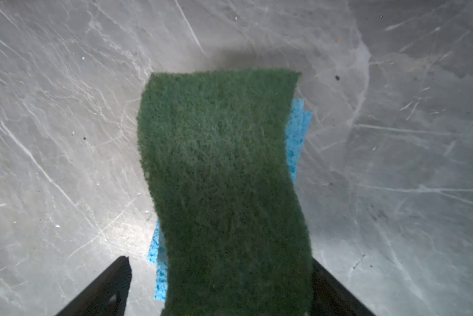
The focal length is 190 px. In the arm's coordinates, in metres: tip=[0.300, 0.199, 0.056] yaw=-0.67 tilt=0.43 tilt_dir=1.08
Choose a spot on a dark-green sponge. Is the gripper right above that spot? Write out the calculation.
Dark-green sponge: pixel (214, 118)
Spot straight below the gripper: (215, 266)
Gap right in the picture ≈ 0.001 m
Gap up in the picture ≈ 0.067 m
Picture right, in the arm's axes = (cos(yaw), sin(yaw)) = (cos(-0.67), sin(-0.67)) = (0.784, -0.621)
Picture up, in the arm's axes = (-sin(yaw), cos(yaw)) = (0.621, 0.784)
Move = gap right * picture right + gap up * picture up = 0.001 * (0.784, -0.621) + 0.067 * (0.621, 0.784) = (0.042, 0.052) m
New position = tip + move = (0.300, 0.199) + (0.042, 0.052) = (0.342, 0.251) m
Distance to move = sqrt(0.042^2 + 0.052^2) = 0.067 m
Lined up (within 0.02 m)? 0.067 >= 0.02, so no
